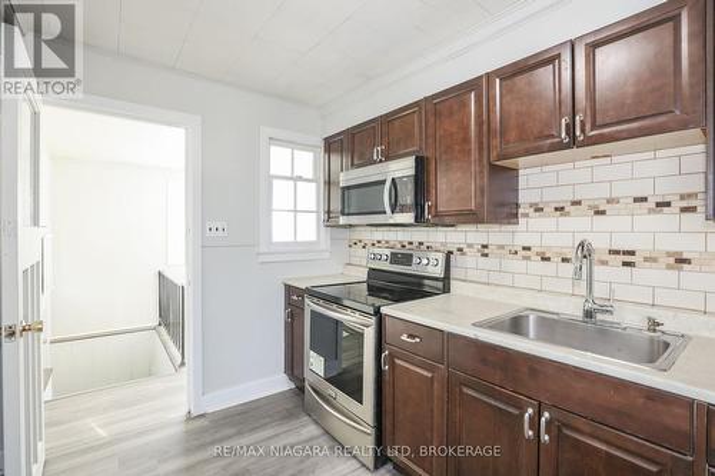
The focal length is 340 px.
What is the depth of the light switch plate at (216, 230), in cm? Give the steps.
Edges: (205, 229), (228, 229)
Real size ~ 16.9 cm
Size in the image = 228 - 205 = 23 px
Distance from the camera = focal length * real size / size in the image = 340 * 16.9 / 23 = 249.8 cm
